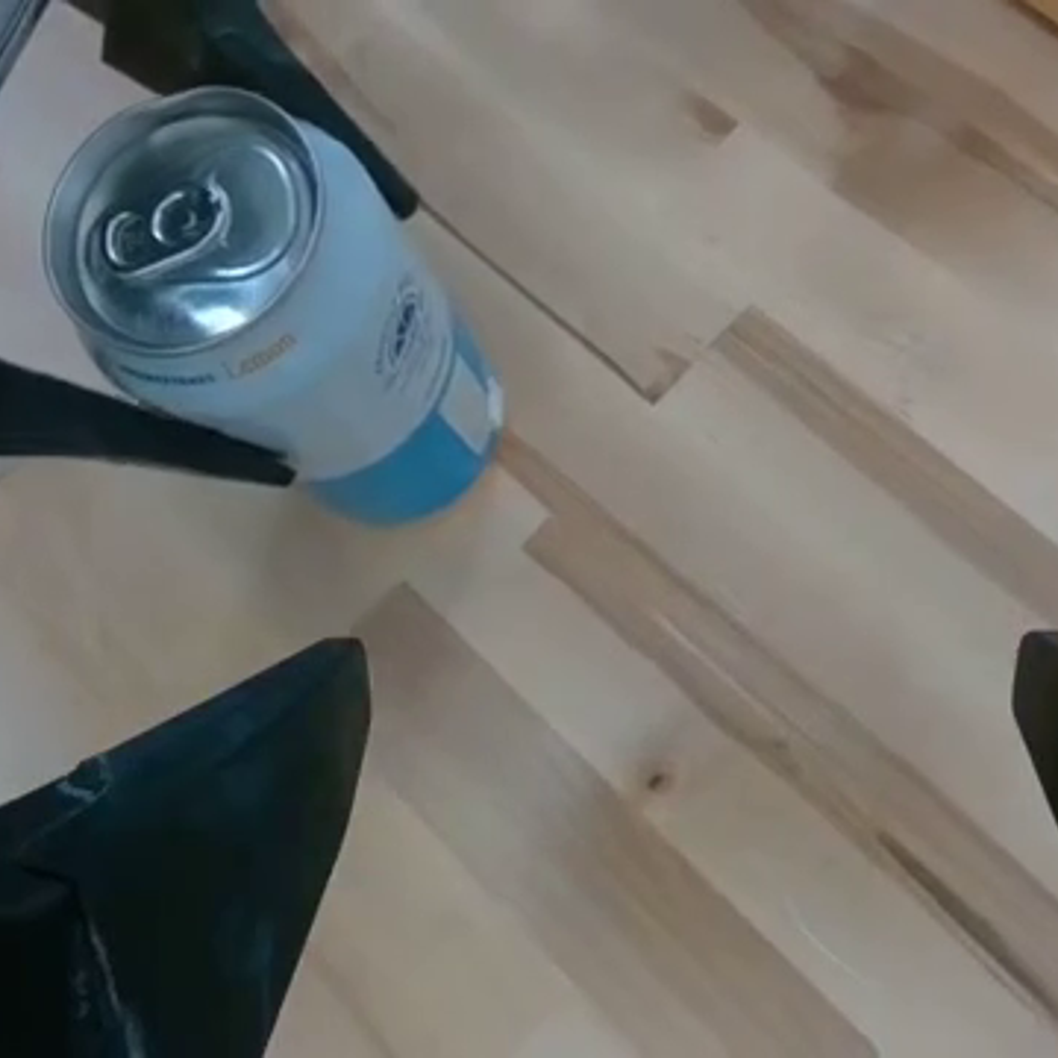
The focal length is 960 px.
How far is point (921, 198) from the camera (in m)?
0.290
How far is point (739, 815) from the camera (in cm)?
25.8
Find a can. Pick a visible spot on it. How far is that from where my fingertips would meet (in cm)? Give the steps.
Where the fingertips would meet: at (718, 688), depth ~ 10.9 cm
Can: at (265, 295), depth ~ 18.0 cm
Forward = object depth - fingertip depth = 18.0 - 10.9 = 7.1 cm
Right of the fingertips ~ -7.8 cm
Down from the fingertips ~ -6.2 cm
Distance = sqrt(forward**2 + right**2 + down**2) = sqrt(7.1**2 + (-7.8)**2 + (-6.2)**2) = 12.2 cm
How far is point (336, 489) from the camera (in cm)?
24.1
